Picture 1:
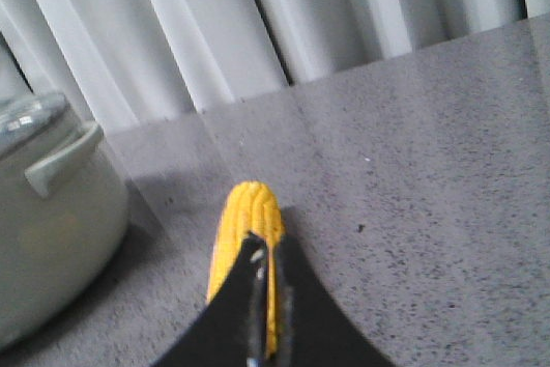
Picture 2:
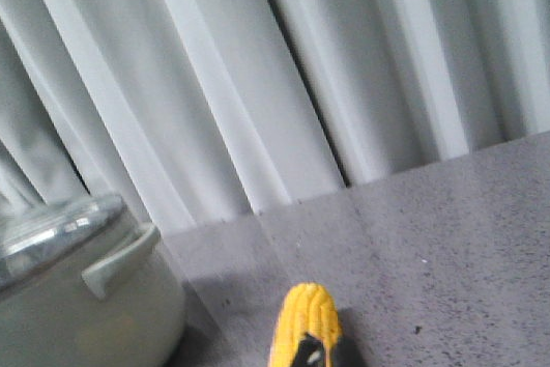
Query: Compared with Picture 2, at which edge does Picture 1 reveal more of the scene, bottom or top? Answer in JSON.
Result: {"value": "bottom"}
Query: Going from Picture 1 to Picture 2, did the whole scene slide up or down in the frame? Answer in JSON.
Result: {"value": "down"}
